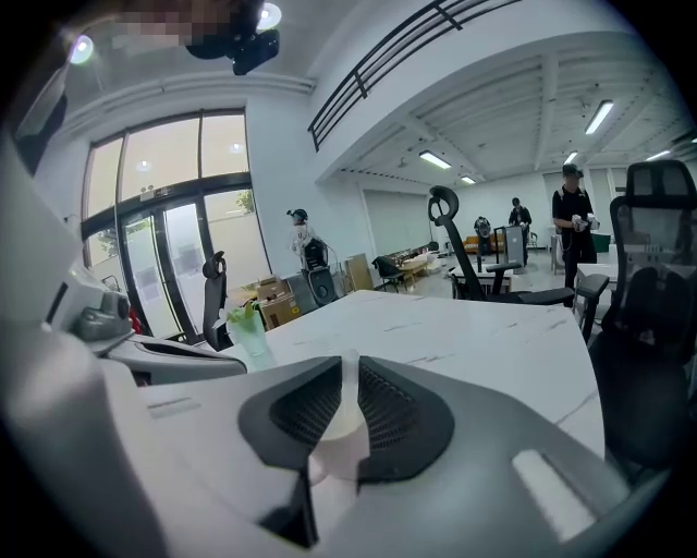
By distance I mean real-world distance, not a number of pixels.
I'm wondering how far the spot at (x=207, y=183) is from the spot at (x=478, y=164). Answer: 20.3 feet
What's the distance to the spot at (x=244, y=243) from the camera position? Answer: 8.7 feet
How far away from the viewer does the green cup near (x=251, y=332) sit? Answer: 1.2 feet
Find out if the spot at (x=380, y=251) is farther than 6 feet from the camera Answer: yes
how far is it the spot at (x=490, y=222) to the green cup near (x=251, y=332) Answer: 20.4 feet
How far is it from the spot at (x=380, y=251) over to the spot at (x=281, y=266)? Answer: 8.0 feet
